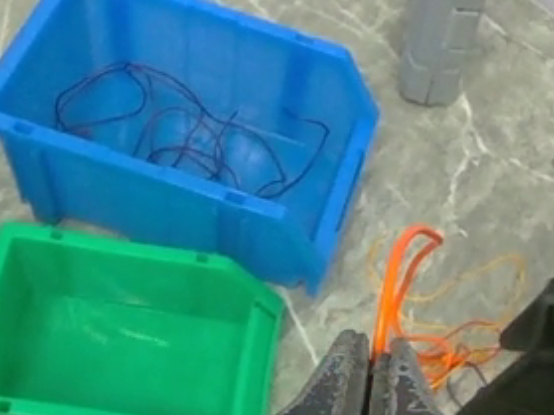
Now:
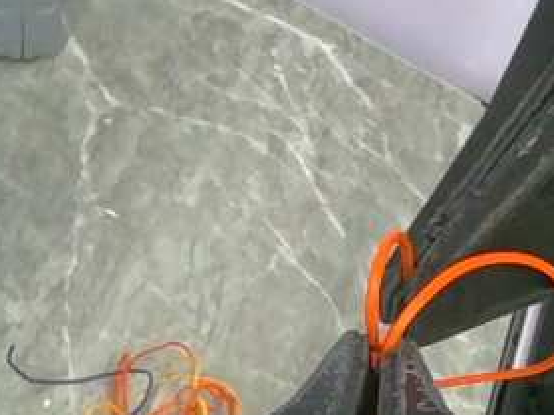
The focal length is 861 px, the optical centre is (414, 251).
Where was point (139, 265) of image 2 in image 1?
[475, 276]
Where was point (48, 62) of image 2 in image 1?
[442, 110]
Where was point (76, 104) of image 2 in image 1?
[455, 145]
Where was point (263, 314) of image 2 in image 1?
out of view
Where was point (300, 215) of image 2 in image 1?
out of view
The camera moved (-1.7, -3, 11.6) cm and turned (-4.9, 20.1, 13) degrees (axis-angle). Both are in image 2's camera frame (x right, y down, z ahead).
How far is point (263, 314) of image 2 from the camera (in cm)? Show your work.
Match in image 1: out of view, so can't triangulate
Estimated depth ≈ 55.3 cm
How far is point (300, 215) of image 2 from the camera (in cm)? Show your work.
Match in image 1: out of view, so can't triangulate
Estimated depth ≈ 60.1 cm
